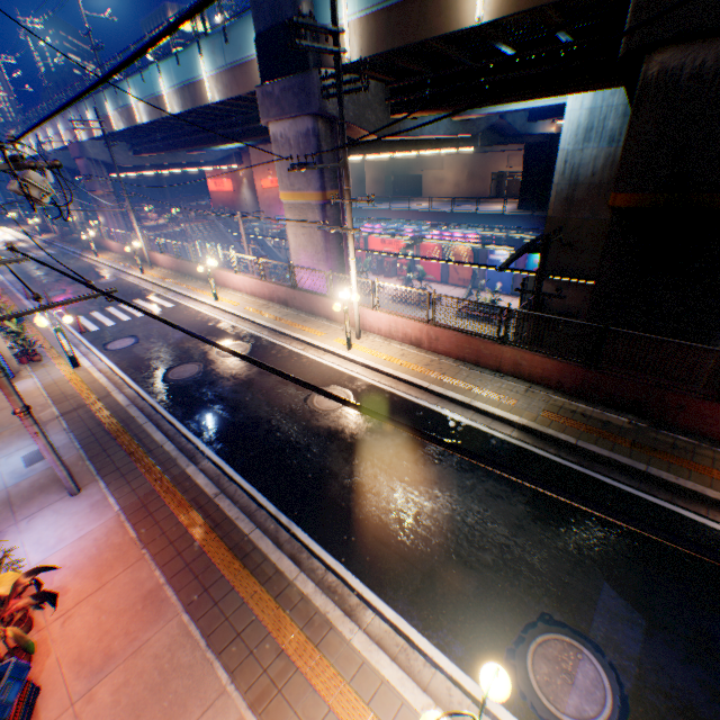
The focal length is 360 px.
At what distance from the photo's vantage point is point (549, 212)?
18.5m

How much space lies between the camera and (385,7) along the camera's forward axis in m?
11.5

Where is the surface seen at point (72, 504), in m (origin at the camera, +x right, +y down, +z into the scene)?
(-6.41, 3.23, 8.03)

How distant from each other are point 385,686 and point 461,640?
1.35m

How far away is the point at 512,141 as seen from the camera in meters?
29.2

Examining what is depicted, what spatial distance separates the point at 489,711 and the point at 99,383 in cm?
1401

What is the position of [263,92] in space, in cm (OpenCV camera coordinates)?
(-410, -1139, 1535)

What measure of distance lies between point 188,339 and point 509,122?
2540cm

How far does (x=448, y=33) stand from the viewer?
420 inches

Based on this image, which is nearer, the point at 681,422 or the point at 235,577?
the point at 235,577

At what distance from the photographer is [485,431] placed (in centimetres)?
953

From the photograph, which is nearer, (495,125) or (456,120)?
(456,120)

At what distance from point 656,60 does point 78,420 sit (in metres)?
17.2

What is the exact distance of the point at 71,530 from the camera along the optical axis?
7441 millimetres

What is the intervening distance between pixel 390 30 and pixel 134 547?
16.0 metres

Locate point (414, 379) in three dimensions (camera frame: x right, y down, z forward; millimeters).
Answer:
(1750, 631, 11547)

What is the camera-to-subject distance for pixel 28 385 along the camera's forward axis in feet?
42.3

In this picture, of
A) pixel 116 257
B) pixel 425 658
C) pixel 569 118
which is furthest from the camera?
pixel 116 257

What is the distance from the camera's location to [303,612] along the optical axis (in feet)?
19.0

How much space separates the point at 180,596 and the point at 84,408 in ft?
26.4

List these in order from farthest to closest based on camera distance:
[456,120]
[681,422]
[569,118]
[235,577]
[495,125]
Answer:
[495,125]
[456,120]
[569,118]
[681,422]
[235,577]

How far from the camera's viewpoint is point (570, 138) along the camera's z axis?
54.9ft

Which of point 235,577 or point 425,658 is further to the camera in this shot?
point 235,577
